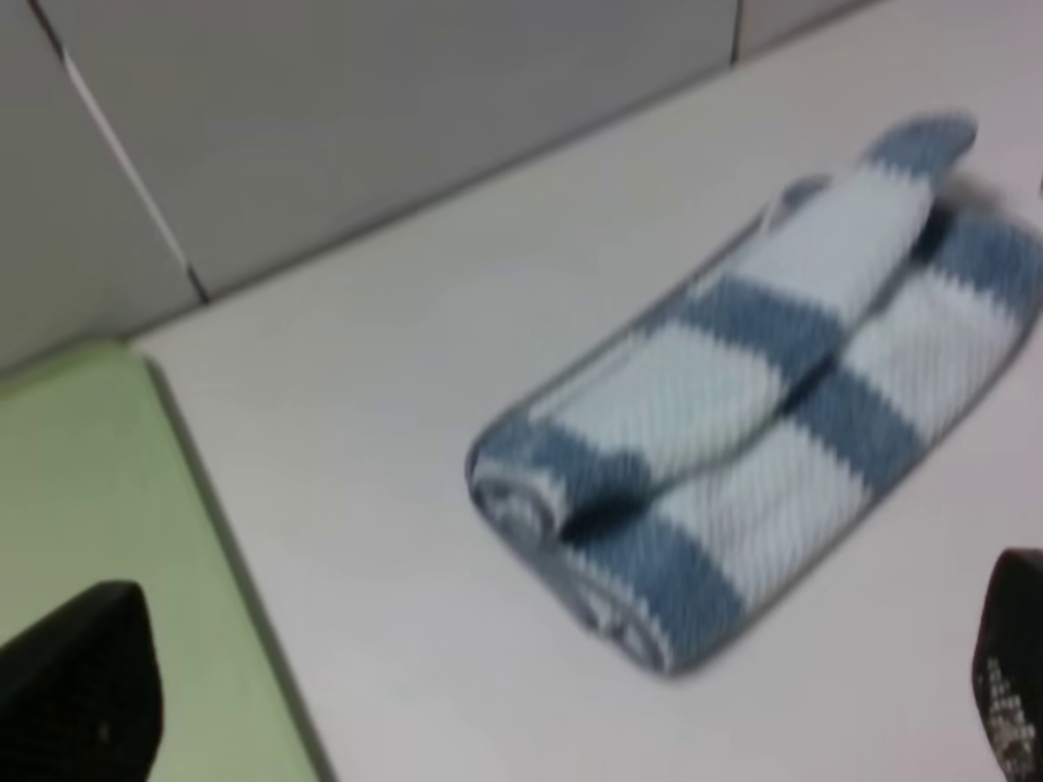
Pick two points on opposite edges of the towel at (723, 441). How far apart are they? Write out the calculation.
Real size ≈ 32.0 cm
Edge pixels: (546, 581), (1003, 222)
Apparent size = sqrt((1003 - 546)^2 + (581 - 222)^2) = 581 px
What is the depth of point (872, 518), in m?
0.498
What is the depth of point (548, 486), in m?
0.429
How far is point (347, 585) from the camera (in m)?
0.499
